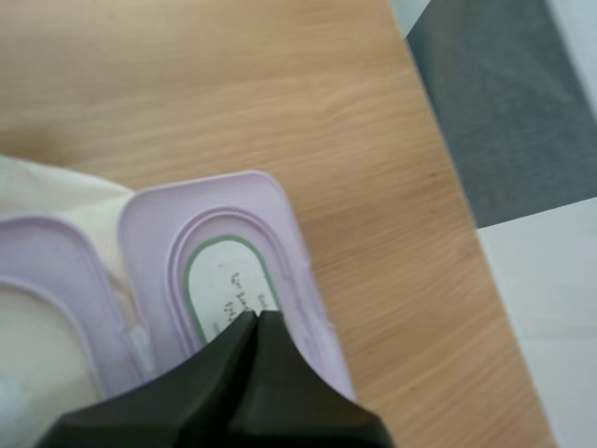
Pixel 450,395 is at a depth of 8.4 inches.
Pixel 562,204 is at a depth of 8.1 inches.
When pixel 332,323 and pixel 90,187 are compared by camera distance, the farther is pixel 332,323.
